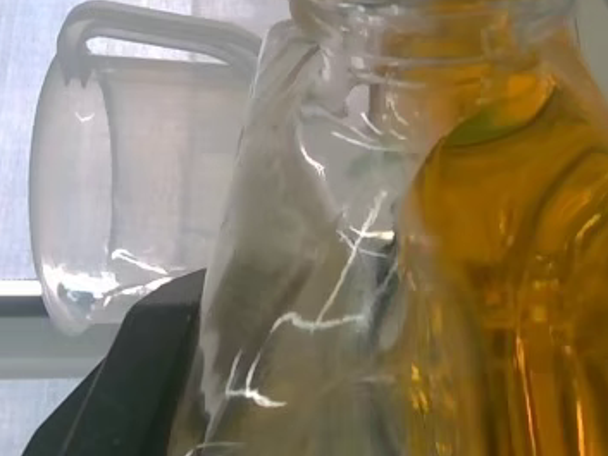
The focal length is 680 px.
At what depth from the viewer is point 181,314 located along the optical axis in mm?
73

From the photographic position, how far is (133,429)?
0.06 m

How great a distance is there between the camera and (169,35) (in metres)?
0.41

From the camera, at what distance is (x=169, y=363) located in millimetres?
69

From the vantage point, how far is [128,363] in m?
0.07

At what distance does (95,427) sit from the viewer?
0.07 metres

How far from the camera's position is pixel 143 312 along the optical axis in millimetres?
74

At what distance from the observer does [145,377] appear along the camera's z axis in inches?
2.67

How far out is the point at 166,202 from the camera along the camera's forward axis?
402 millimetres
